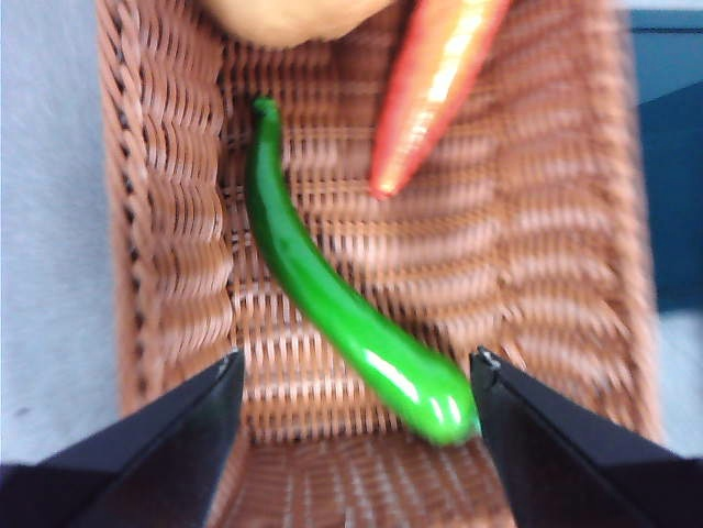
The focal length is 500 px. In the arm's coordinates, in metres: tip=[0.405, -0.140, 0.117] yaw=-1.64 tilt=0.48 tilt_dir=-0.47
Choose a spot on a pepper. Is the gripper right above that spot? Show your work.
Pepper: pixel (342, 303)
Going straight down, the gripper lands at: (325, 346)
Gap right in the image ≈ 0.006 m
Gap up in the image ≈ 0.017 m
Image right, in the arm's axes = (cos(yaw), sin(yaw)) = (cos(-1.64), sin(-1.64)) = (-0.069, -0.998)
Image up, in the arm's axes = (-sin(yaw), cos(yaw)) = (0.998, -0.069)
Move = gap right × image right + gap up × image up = 0.006 × (-0.069, -0.998) + 0.017 × (0.998, -0.069) = (0.017, -0.007) m
Target = tip + move = (0.405, -0.140) + (0.017, -0.007) = (0.422, -0.147) m
Distance to move = √(0.017² + (-0.007)²) = 0.018 m
Lined up (within 0.02 m)? 0.018 < 0.02, so yes
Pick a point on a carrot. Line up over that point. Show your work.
Carrot: pixel (434, 92)
Going straight down, the gripper lands at: (325, 346)
Gap right in the image ≈ 0.045 m
Gap up in the image ≈ 0.104 m
Image right, in the arm's axes = (cos(yaw), sin(yaw)) = (cos(-1.64), sin(-1.64)) = (-0.069, -0.998)
Image up, in the arm's axes = (-sin(yaw), cos(yaw)) = (0.998, -0.069)
Move = gap right × image right + gap up × image up = 0.045 × (-0.069, -0.998) + 0.104 × (0.998, -0.069) = (0.101, -0.052) m
Target = tip + move = (0.405, -0.140) + (0.101, -0.052) = (0.506, -0.192) m
Distance to move = √(0.101² + (-0.052)²) = 0.114 m
Lined up already (within 0.02 m)? 0.114 ≥ 0.02, so no
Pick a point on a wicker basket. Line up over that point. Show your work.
Wicker basket: pixel (166, 276)
Going straight down, the gripper lands at: (325, 346)
Gap right in the image ≈ -0.056 m
Gap up in the image ≈ 0.026 m
Image right, in the arm's axes = (cos(yaw), sin(yaw)) = (cos(-1.64), sin(-1.64)) = (-0.069, -0.998)
Image up, in the arm's axes = (-sin(yaw), cos(yaw)) = (0.998, -0.069)
Move = gap right × image right + gap up × image up = -0.056 × (-0.069, -0.998) + 0.026 × (0.998, -0.069) = (0.030, 0.054) m
Target = tip + move = (0.405, -0.140) + (0.030, 0.054) = (0.435, -0.086) m
Distance to move = √(0.030² + 0.054²) = 0.062 m
Lined up already (within 0.02 m)? 0.062 ≥ 0.02, so no
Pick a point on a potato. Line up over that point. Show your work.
Potato: pixel (291, 17)
Going straight down, the gripper lands at: (325, 346)
Gap right in the image ≈ -0.015 m
Gap up in the image ≈ 0.123 m
Image right, in the arm's axes = (cos(yaw), sin(yaw)) = (cos(-1.64), sin(-1.64)) = (-0.069, -0.998)
Image up, in the arm's axes = (-sin(yaw), cos(yaw)) = (0.998, -0.069)
Move = gap right × image right + gap up × image up = -0.015 × (-0.069, -0.998) + 0.123 × (0.998, -0.069) = (0.124, 0.006) m
Target = tip + move = (0.405, -0.140) + (0.124, 0.006) = (0.529, -0.134) m
Distance to move = √(0.124² + 0.006²) = 0.124 m
Lined up already (within 0.02 m)? 0.124 ≥ 0.02, so no
